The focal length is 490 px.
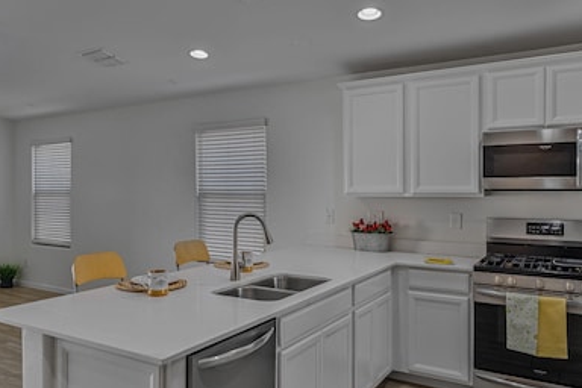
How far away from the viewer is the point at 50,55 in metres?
4.51

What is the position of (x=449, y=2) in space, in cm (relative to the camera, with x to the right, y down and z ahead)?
(99, -123, 327)

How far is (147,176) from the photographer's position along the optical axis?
5929mm

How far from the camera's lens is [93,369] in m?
1.85

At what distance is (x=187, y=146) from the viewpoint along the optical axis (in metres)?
5.63

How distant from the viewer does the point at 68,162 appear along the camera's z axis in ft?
22.0

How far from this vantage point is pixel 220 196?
215 inches

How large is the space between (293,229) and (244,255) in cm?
182

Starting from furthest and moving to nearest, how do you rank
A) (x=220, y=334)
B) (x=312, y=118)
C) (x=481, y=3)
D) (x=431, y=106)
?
(x=312, y=118) → (x=431, y=106) → (x=481, y=3) → (x=220, y=334)

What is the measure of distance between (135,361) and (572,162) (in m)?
3.18

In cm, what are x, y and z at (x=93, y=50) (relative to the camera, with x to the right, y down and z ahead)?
(-184, -133, 434)

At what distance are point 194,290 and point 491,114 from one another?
2.56m

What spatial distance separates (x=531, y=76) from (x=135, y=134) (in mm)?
4321

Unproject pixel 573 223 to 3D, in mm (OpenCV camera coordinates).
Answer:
(2013, 210, 3855)

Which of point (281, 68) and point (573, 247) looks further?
point (281, 68)

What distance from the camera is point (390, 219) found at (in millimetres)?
4593

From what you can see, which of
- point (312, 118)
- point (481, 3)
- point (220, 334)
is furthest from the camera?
point (312, 118)

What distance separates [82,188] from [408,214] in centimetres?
442

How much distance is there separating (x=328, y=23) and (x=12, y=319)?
2.84m

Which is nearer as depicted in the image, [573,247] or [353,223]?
[573,247]

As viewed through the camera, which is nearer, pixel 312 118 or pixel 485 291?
pixel 485 291

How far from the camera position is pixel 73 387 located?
1.90 metres

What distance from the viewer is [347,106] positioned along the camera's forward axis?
14.2 ft
